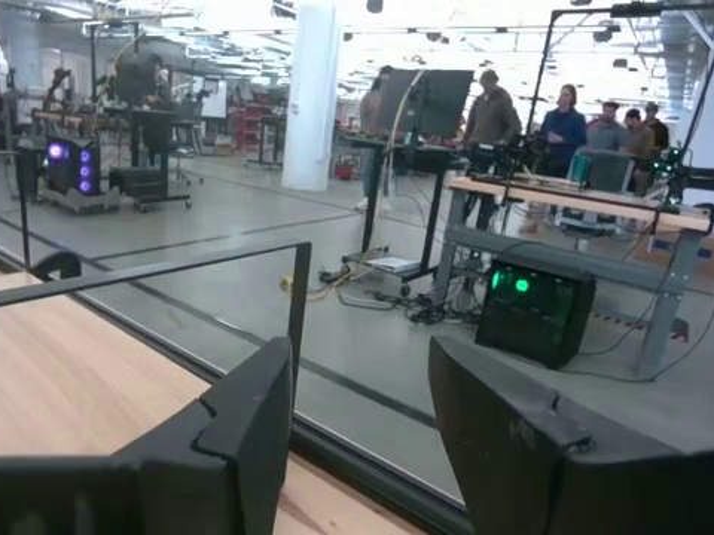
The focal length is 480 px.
depth at the point at (405, 297) (m) ... 3.18
the point at (82, 138) camera distance (m) ... 3.80
the point at (139, 406)/the point at (674, 63) closer to camera ... point at (139, 406)
the point at (23, 388) z distance from camera (m) ... 0.32
camera-to-point at (470, 48) distance (m) ... 4.32
depth reading for the point at (225, 155) (m) ... 4.83
